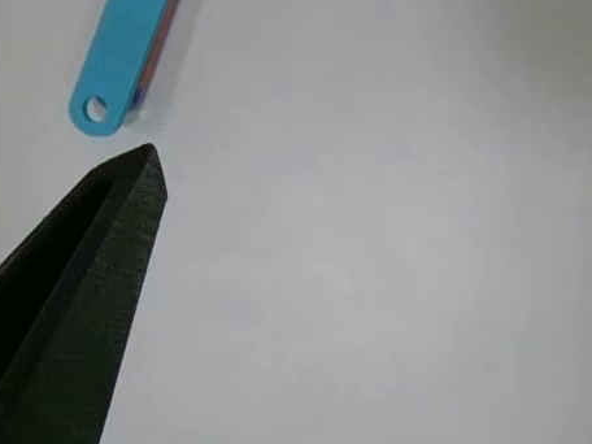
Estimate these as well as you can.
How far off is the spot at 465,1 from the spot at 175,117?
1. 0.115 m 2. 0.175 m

1

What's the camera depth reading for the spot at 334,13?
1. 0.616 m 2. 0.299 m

2

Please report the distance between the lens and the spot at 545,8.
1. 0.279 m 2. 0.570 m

1

